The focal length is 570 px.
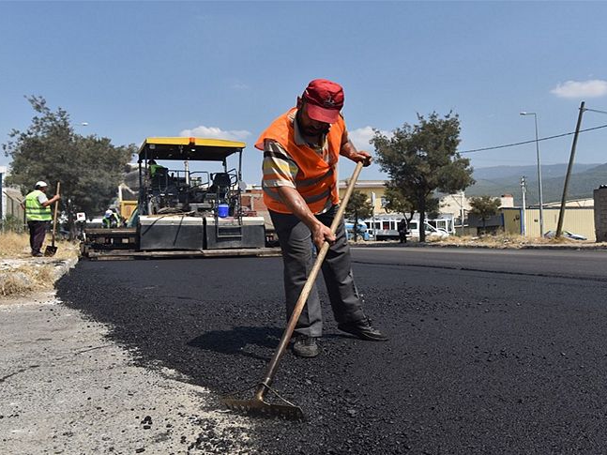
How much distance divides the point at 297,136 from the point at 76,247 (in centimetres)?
1381

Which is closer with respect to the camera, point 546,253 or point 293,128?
point 293,128

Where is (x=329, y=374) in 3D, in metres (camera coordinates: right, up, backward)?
(0.13, -0.71, -2.74)

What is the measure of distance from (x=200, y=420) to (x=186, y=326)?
182cm

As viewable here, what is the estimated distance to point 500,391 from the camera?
2.45m

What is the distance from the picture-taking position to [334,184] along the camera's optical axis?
3.47m

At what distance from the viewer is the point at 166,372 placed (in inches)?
109

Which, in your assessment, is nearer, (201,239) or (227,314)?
(227,314)

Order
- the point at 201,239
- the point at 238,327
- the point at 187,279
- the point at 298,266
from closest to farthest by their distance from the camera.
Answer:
the point at 298,266, the point at 238,327, the point at 187,279, the point at 201,239

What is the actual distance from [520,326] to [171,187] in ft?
32.2

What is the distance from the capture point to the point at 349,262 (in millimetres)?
3469

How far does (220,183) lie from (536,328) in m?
9.56

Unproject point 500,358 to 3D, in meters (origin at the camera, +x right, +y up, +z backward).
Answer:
(1.01, -0.68, -2.94)

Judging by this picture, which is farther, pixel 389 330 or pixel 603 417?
pixel 389 330

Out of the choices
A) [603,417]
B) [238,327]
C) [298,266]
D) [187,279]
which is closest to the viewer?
[603,417]

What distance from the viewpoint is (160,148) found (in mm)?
12143

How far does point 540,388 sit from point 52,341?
281cm

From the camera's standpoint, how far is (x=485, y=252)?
14.7m

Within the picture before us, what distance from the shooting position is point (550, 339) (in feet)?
11.1

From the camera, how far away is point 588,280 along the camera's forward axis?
259 inches

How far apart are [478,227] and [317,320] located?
1893 inches

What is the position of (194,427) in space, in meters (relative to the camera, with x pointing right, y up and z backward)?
(-0.39, -0.72, -2.05)

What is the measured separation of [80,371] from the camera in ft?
9.17
